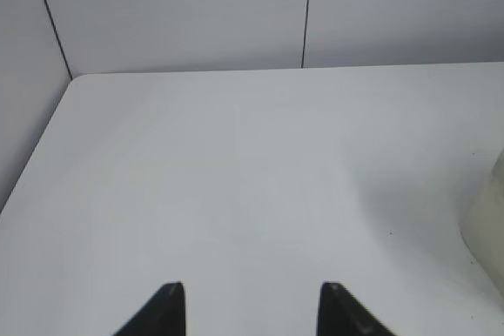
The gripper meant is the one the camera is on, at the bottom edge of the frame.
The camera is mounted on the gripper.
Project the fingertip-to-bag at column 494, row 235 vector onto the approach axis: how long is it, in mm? 247 millimeters
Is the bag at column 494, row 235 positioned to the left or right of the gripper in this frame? right
